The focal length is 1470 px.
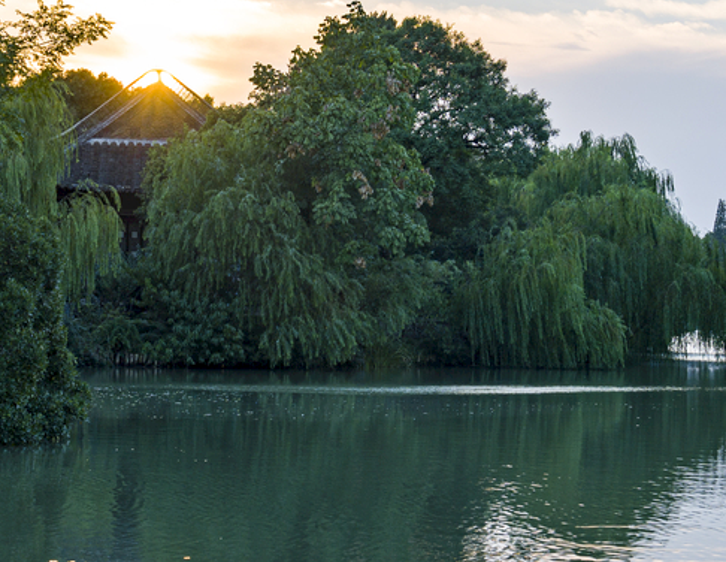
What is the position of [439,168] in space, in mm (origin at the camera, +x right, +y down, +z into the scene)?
(2229, -3265, 42310)

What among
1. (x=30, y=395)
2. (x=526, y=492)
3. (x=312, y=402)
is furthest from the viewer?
(x=312, y=402)

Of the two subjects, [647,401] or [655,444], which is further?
[647,401]

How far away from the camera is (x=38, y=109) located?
26.0m

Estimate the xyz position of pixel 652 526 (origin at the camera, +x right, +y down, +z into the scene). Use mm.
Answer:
(2433, 2062, 12431)

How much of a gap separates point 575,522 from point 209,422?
9696 millimetres

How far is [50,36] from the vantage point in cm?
2153

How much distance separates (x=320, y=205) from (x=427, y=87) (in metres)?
9.35

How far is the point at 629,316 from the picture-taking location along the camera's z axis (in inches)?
1566

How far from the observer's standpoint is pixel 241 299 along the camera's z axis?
3476cm

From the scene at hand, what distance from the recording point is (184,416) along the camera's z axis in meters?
22.4

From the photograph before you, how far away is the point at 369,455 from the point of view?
17438mm

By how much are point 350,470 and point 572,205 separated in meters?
26.2

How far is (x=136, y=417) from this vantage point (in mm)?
21850

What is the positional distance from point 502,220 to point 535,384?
979 centimetres

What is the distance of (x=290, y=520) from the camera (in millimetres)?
12259

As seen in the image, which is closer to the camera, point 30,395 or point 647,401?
point 30,395

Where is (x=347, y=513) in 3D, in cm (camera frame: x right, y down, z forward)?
(-13, 199, 1275)

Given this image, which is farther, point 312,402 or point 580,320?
point 580,320

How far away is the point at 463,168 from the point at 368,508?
29733 millimetres

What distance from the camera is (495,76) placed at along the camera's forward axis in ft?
142

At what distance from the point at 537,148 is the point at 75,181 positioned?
44.5 ft

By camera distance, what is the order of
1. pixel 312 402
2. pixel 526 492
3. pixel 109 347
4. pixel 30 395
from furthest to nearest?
pixel 109 347 → pixel 312 402 → pixel 30 395 → pixel 526 492
